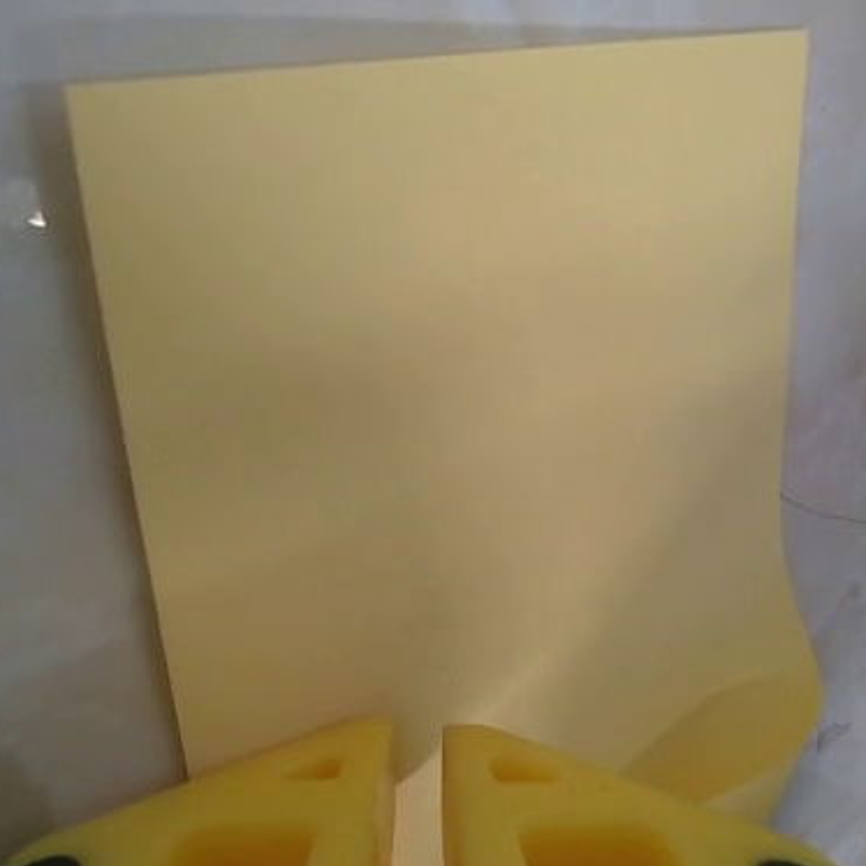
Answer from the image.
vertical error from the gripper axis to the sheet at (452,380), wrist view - 0.04 m up
